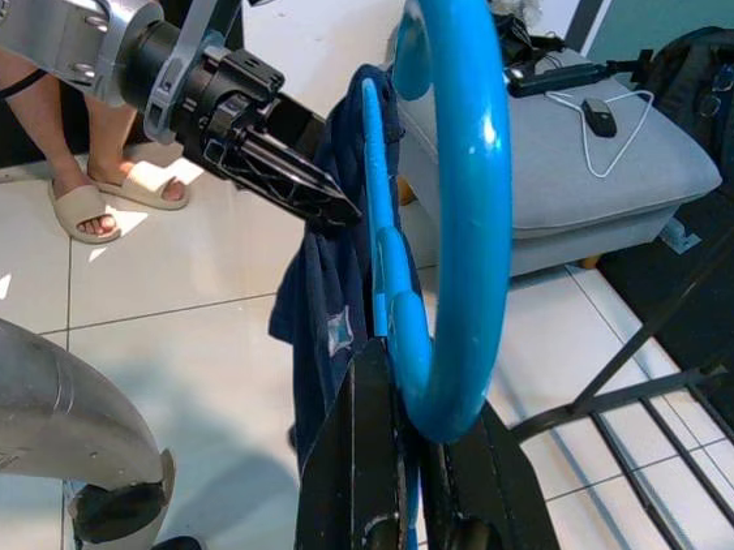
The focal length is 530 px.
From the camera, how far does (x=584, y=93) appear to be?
1.10 m

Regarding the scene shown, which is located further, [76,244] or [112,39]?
[76,244]

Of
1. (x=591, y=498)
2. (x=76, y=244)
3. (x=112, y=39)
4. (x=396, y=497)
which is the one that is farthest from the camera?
(x=76, y=244)

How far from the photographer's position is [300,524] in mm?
67

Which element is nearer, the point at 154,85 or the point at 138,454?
the point at 154,85

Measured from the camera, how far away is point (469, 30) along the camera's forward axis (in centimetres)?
6.2

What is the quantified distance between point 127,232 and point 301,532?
122.1 centimetres

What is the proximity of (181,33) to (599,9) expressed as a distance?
1.31m

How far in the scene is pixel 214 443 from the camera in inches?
35.21

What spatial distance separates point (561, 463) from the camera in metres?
0.94

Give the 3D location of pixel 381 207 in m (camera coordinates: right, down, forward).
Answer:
(0.004, -0.018, 0.138)

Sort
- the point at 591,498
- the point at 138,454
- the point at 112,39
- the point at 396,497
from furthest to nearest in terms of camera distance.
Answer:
1. the point at 591,498
2. the point at 138,454
3. the point at 112,39
4. the point at 396,497

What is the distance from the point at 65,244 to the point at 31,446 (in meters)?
0.88

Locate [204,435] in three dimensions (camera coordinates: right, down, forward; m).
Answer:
(-0.284, 0.280, 0.899)

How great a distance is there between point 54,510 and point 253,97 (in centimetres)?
84.1

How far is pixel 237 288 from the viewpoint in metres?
1.12

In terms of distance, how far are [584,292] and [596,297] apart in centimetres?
2.8

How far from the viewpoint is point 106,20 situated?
0.24m

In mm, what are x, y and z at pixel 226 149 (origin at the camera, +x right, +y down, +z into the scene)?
(-68, -61, 252)

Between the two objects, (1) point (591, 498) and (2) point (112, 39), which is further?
(1) point (591, 498)

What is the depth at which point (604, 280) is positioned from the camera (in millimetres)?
1258

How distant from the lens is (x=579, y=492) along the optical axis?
91.4 cm

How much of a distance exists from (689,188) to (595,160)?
19.6 centimetres
